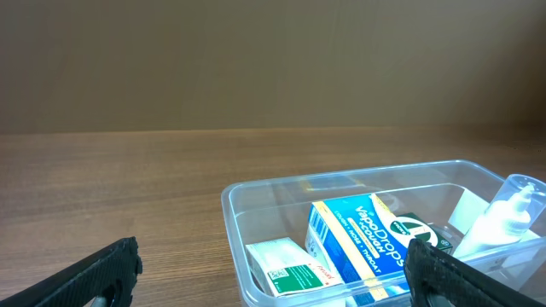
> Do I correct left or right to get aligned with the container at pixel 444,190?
Going by the photo, right.
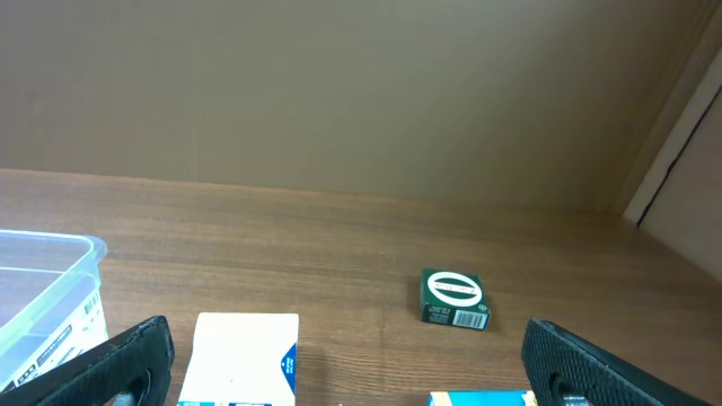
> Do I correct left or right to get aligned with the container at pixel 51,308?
Going by the photo, left.
